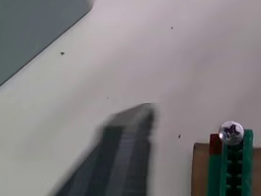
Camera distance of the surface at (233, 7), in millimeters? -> 143 mm.
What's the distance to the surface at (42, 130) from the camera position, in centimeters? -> 14 cm.
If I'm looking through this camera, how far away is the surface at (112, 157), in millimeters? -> 74 mm.
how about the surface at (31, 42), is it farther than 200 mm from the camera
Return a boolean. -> False
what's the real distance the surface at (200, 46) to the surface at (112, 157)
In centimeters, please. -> 8 cm.
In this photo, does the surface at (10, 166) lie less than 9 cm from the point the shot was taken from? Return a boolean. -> False
